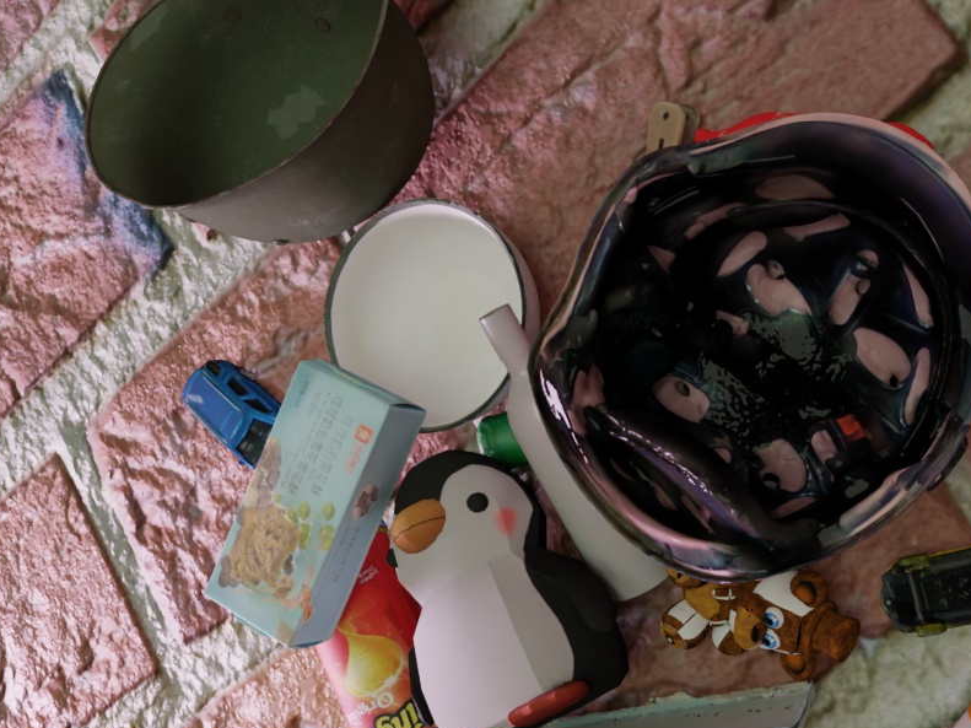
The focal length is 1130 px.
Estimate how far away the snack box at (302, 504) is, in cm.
72.9
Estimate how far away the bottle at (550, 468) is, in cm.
70.2
